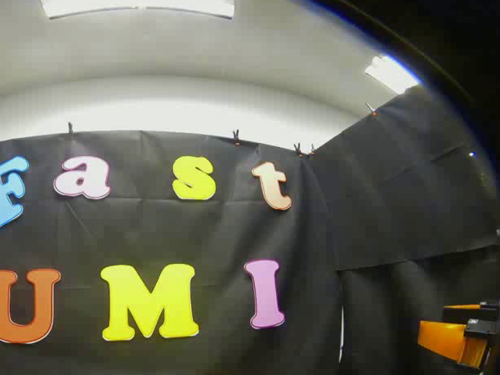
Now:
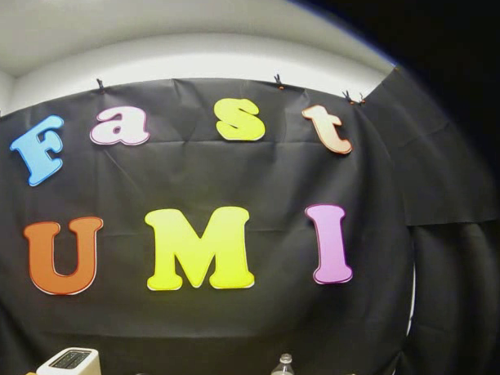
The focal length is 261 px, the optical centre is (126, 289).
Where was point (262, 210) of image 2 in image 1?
[207, 266]
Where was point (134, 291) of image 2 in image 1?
[89, 341]
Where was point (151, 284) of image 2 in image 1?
[106, 335]
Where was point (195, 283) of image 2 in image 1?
[146, 333]
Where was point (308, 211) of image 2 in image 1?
[246, 266]
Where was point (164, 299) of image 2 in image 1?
[117, 348]
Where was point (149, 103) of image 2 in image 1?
[114, 155]
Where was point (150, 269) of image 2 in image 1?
[105, 321]
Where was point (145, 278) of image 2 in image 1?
[100, 329]
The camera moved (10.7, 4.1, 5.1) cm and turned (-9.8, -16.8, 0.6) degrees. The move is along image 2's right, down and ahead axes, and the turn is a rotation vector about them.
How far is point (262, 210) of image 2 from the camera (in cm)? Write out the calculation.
In image 1: (207, 266)
Lens distortion: too large to triangulate
Estimated depth ≈ 70.7 cm
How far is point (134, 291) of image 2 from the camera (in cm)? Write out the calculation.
In image 1: (89, 341)
Lens distortion: too large to triangulate
Estimated depth ≈ 82.9 cm
